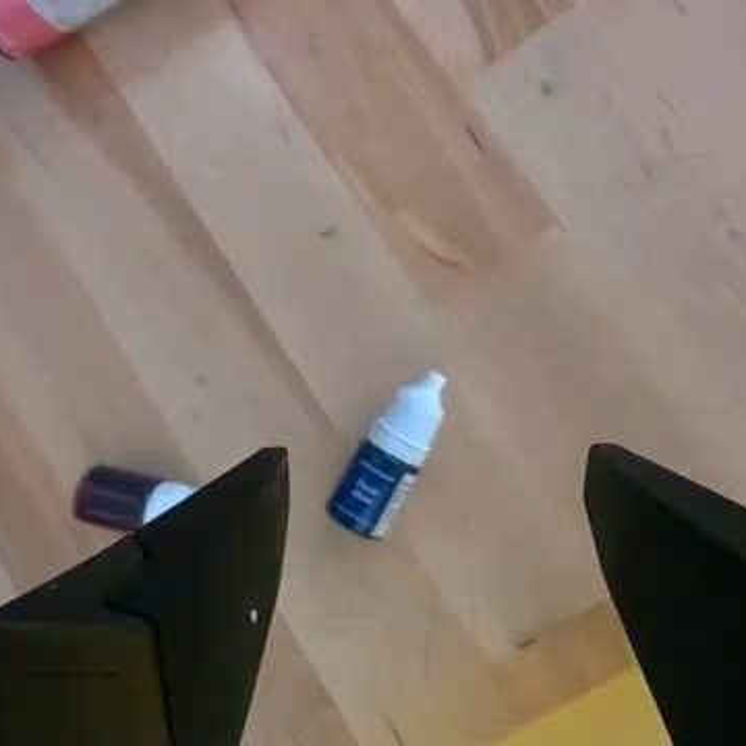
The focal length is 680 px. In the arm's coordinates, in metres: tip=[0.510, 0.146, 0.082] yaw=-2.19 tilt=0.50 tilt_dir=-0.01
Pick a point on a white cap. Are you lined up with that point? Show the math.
White cap: pixel (413, 417)
Going straight down, the gripper lands at: (513, 448)
Error right in the image ≈ -0.025 m
Error up in the image ≈ 0.009 m
Image right, in the arm's axes = (cos(yaw), sin(yaw)) = (cos(-2.19), sin(-2.19)) = (-0.580, -0.814)
Image up, in the arm's axes = (-sin(yaw), cos(yaw)) = (0.814, -0.580)
Move = error right * image right + error up * image up = -0.025 * (-0.580, -0.814) + 0.009 * (0.814, -0.580) = (0.022, 0.015) m
Target = tip + move = (0.510, 0.146) + (0.022, 0.015) = (0.532, 0.161) m
Length of the move = sqrt(0.022^2 + 0.015^2) = 0.027 m
Lined up (within 0.02 m)? 0.027 >= 0.02, so no
